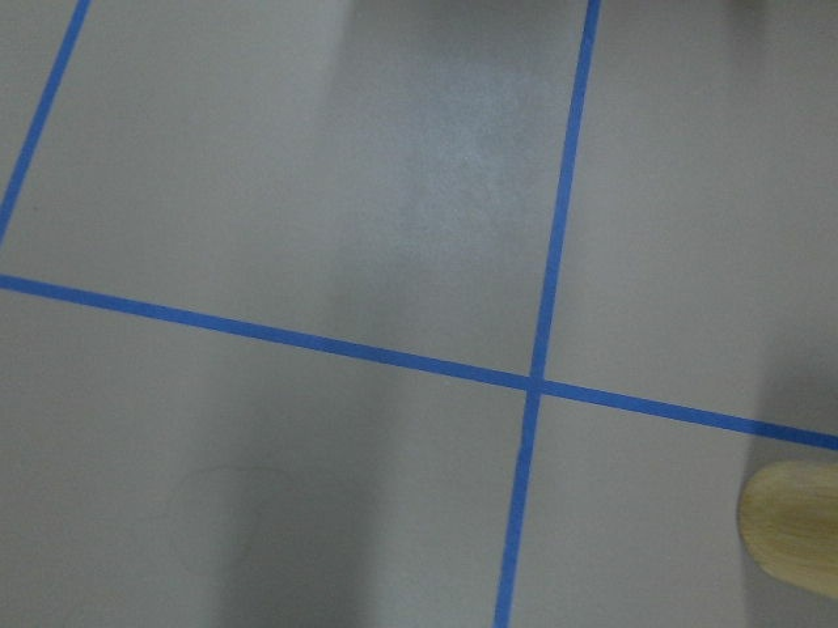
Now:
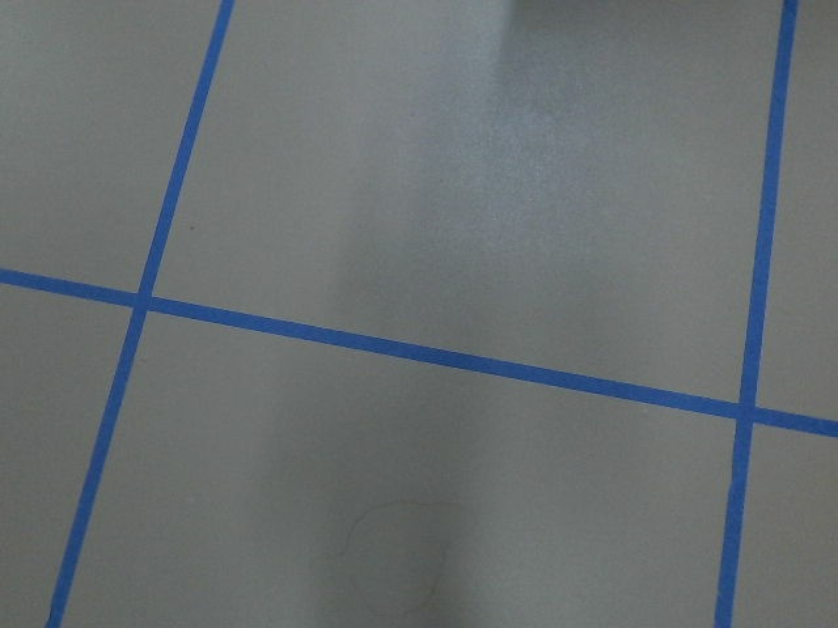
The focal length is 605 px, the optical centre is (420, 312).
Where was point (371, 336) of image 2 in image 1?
[202, 314]
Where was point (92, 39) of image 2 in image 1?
out of view
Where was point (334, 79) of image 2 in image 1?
[181, 76]
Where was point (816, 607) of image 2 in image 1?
[587, 556]
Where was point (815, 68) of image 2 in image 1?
[610, 87]
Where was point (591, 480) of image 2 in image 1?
[397, 445]
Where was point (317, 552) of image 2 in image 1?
[140, 513]
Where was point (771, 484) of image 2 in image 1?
[554, 448]
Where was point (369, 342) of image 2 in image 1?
[201, 318]
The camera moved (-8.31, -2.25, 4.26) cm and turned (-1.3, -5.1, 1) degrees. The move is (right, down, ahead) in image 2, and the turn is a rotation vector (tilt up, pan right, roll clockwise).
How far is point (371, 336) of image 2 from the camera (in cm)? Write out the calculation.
Same point in image 1: (202, 314)
Lens distortion: small
Without the rotation = (202, 314) rotated by (1.3, 5.1, -1) degrees = (261, 304)
Shift in x = 261 - 371 = -110 px
Pixels from centre = 261 - 420 = -159 px
Depth = (focal length · move right - pixels from centre · move ahead) / shift = (605 · (-8.31) - (-159) · 4.26) / (-110) = (-5027.55 - (-677.34)) / (-110) = -4350.21 / (-110) = 39.5 cm
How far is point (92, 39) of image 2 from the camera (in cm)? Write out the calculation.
Same point in image 1: out of view, so can't triangulate
Depth by eye ≈ 45.0 cm
